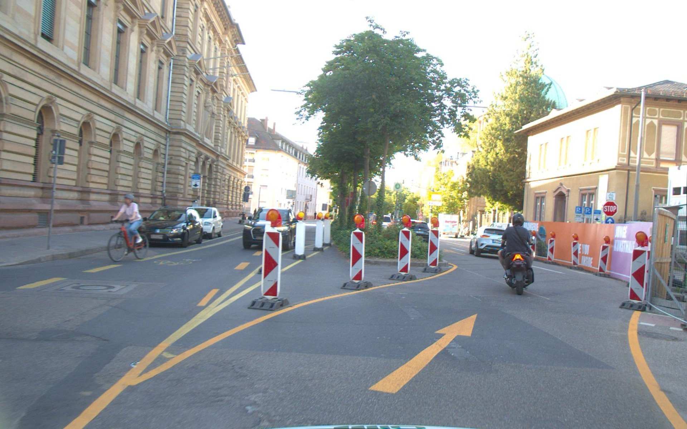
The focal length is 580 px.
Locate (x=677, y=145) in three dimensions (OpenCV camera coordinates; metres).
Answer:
(21.63, -4.14, 38.09)

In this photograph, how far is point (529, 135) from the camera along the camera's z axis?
176 feet

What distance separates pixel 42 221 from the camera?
64.3ft

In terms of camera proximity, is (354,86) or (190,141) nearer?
(354,86)

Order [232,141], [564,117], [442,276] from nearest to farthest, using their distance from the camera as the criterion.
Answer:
[442,276], [564,117], [232,141]

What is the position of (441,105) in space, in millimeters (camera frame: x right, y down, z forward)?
(3155, -3405, 19650)

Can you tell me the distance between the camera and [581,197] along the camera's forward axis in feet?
140

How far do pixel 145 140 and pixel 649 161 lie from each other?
3141 centimetres

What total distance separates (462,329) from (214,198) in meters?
43.4

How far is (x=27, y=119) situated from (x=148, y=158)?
13703 mm

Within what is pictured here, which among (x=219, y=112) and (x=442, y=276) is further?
(x=219, y=112)

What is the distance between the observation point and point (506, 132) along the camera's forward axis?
182 feet

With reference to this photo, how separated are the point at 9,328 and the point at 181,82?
101 ft

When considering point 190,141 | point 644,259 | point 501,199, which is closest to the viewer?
point 644,259

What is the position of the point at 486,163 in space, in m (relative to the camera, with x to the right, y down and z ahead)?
(13.29, -4.33, 55.71)

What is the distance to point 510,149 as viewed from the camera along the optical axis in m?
55.0

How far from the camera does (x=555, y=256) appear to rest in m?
28.8

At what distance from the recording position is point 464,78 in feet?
65.3

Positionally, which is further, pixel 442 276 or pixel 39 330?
pixel 442 276

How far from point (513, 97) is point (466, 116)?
37.6m

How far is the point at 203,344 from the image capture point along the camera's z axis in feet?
21.3

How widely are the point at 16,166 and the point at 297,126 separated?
75.9 feet

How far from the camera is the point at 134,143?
95.6 feet
